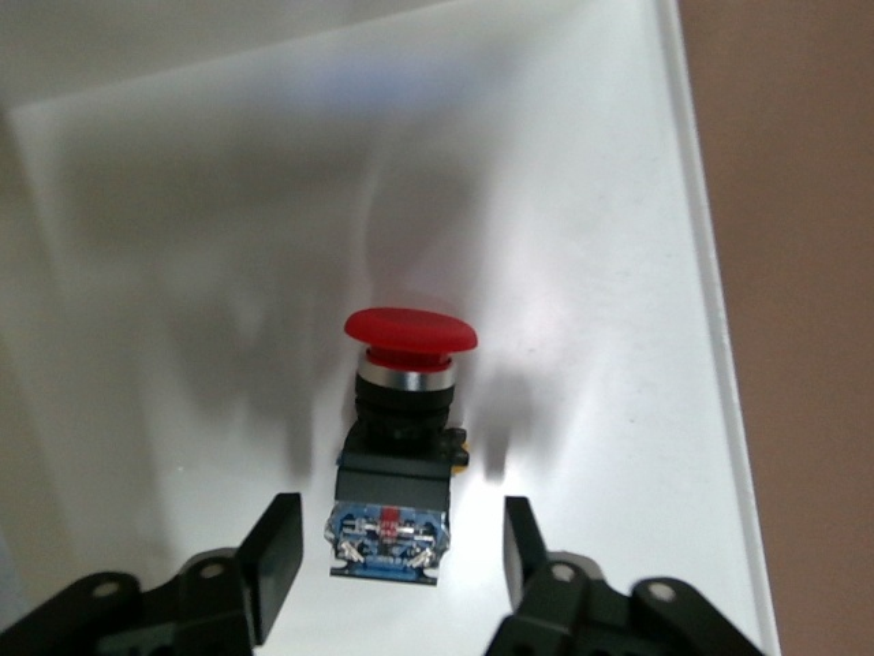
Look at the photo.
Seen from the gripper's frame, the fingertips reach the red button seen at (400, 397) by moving 0.1 centimeters left, 4.1 centimeters up and 0.5 centimeters back.
